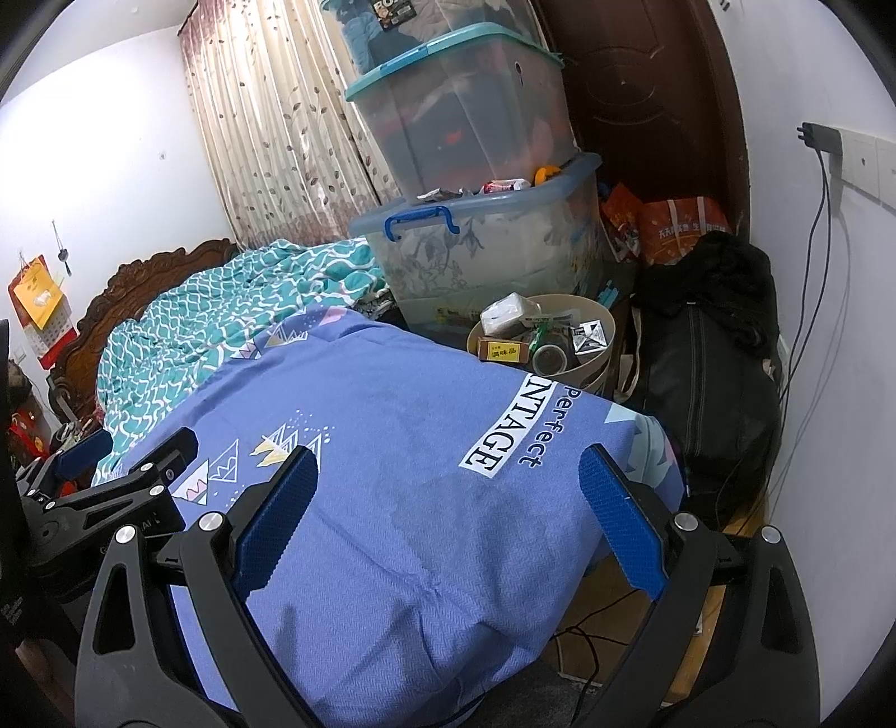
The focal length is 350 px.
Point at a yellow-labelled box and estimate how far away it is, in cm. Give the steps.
Location: (501, 350)
Edge pixels: (477, 348), (528, 354)
Apparent size = sqrt((528 - 477)^2 + (354 - 348)^2) = 51 px
Physical size: about 6.1 cm
Depth = focal length * physical size / apparent size = 350 * 6.1 / 51 = 41.9 cm
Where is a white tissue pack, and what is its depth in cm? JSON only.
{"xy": [509, 308], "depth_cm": 43.7}
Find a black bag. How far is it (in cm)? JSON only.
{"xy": [710, 359], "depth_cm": 56.6}
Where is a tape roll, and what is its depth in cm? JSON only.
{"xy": [551, 359], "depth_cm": 40.2}
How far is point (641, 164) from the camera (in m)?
0.998
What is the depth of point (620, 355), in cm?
71.4
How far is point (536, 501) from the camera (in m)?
0.246
